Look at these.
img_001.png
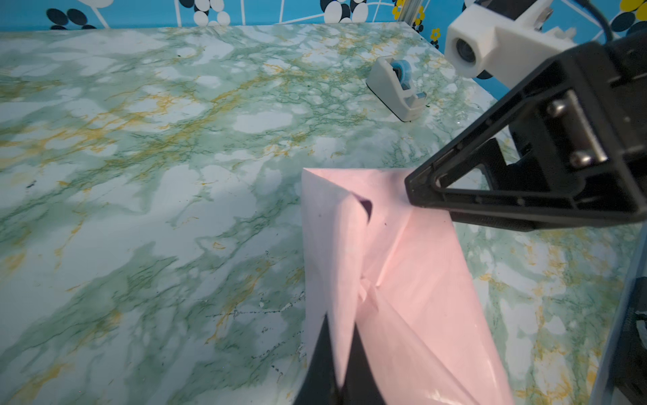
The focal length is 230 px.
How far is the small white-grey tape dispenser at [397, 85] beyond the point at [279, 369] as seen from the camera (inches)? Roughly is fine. 8
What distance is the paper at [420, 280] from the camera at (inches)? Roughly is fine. 4
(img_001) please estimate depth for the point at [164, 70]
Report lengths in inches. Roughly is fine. 13
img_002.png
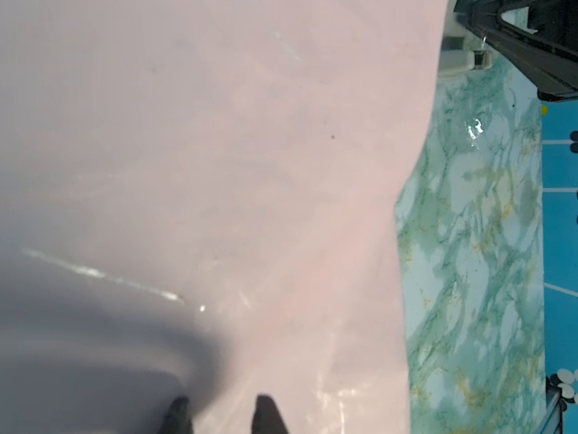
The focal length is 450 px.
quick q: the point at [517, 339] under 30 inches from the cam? Yes.
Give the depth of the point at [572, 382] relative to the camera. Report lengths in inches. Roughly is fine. 25
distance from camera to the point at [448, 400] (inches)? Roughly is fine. 16
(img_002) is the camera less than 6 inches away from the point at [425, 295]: No.
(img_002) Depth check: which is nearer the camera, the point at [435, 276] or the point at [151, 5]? point at [151, 5]
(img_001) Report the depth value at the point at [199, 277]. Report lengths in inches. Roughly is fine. 8
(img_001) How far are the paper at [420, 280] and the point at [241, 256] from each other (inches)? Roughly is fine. 7
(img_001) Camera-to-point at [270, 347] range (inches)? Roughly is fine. 7
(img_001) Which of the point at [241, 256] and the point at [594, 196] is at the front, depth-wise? point at [594, 196]
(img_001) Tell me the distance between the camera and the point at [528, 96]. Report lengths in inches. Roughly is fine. 4
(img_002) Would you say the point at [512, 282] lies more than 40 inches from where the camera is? No.
